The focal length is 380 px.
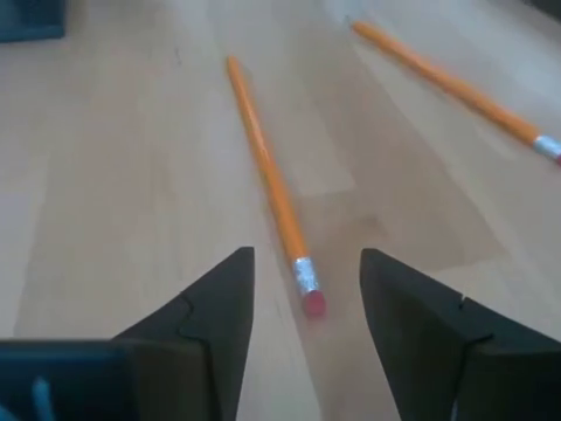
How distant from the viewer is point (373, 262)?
3.79 inches

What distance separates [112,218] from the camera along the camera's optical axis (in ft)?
0.520

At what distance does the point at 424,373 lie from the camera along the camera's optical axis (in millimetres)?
71

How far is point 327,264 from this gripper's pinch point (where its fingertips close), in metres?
0.043

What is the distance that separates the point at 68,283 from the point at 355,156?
0.143m

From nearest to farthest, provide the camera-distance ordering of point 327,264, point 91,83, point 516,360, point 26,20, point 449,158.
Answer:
point 516,360 < point 327,264 < point 449,158 < point 91,83 < point 26,20

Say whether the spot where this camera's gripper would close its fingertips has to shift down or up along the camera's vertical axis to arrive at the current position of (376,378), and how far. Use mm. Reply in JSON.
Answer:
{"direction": "down", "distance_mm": 36}

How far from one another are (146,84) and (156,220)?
0.111 m

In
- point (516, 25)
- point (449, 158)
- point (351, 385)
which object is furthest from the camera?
point (516, 25)

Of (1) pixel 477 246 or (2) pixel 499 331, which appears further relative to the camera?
(1) pixel 477 246

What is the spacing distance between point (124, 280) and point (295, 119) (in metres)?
0.126

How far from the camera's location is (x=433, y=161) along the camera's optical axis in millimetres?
198

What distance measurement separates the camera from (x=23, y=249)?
0.145 metres

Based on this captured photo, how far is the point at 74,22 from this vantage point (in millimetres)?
279

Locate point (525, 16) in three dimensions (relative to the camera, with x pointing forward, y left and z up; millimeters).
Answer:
(343, -220, 173)

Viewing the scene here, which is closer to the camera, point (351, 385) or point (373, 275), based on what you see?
point (373, 275)

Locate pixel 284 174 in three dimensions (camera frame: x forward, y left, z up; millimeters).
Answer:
(184, -2, 17)

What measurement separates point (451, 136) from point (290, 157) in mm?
95

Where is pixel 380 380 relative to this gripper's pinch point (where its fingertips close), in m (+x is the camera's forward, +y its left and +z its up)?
(0.013, -0.024, -0.036)

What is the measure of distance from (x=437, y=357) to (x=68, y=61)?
271mm

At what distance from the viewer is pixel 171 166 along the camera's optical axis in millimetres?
182

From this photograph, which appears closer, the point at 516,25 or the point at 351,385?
the point at 351,385

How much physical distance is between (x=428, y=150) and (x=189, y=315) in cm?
17.5

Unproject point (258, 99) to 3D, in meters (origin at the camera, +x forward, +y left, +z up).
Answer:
(0.226, 0.013, 0.066)

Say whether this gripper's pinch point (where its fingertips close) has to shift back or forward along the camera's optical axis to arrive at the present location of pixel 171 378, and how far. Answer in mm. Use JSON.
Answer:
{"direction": "back", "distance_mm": 60}

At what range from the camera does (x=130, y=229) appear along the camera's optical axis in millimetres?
155

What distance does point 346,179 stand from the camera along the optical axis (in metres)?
0.185
